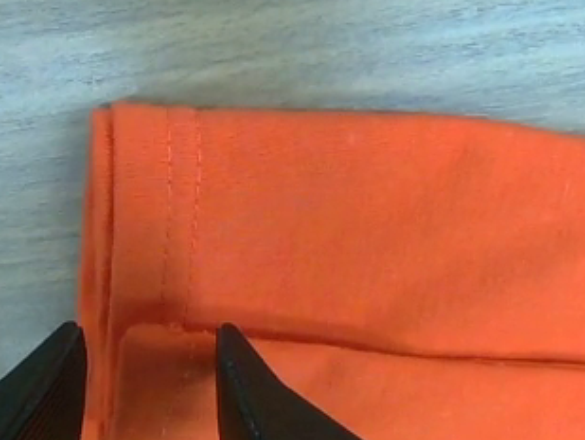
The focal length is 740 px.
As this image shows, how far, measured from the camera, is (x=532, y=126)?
17.5cm

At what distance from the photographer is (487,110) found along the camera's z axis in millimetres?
173

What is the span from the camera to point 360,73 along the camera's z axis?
0.547ft

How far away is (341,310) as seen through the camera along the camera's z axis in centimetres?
17.2

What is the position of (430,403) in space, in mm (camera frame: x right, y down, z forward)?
(32, 43, 181)

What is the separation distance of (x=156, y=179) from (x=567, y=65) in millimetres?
93

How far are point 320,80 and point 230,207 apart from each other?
0.034 metres

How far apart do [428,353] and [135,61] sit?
0.311 ft

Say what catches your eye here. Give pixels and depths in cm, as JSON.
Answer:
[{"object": "shirt", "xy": [417, 219], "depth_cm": 16.9}]

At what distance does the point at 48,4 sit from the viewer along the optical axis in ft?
0.502

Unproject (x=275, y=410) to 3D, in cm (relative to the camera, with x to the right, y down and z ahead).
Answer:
(-0.2, 2.5, 9.7)

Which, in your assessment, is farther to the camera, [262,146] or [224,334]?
[262,146]

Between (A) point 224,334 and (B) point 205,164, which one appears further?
(B) point 205,164

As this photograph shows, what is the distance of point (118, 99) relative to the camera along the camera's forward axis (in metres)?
0.160

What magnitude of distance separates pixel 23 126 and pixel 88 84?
1.7cm

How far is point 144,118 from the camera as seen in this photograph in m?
0.156

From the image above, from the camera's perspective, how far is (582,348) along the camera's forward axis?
0.598 ft

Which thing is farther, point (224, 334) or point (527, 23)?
point (527, 23)
